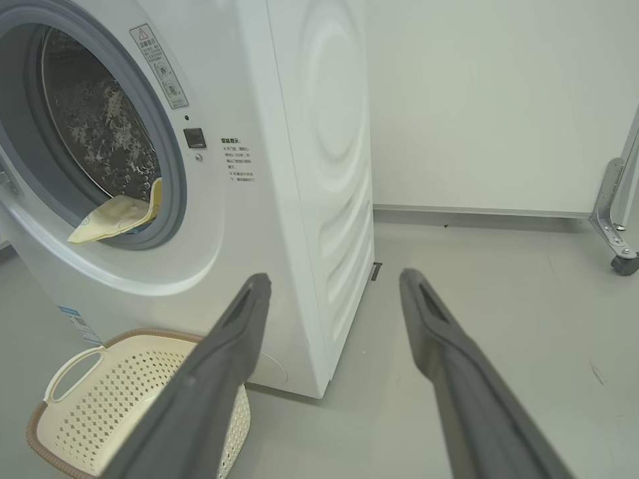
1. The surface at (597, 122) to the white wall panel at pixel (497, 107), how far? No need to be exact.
Best guess: 25 cm.
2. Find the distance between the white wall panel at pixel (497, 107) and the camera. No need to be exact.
84 cm, roughly.
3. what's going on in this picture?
a gripper is in front of an open white front-loading washing machine with a pale yellow cloth hanging out of it and a cream basket on the floor below.
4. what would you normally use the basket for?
it's normally used for holding and carrying laundry.
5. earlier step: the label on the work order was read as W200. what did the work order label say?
it said W200.
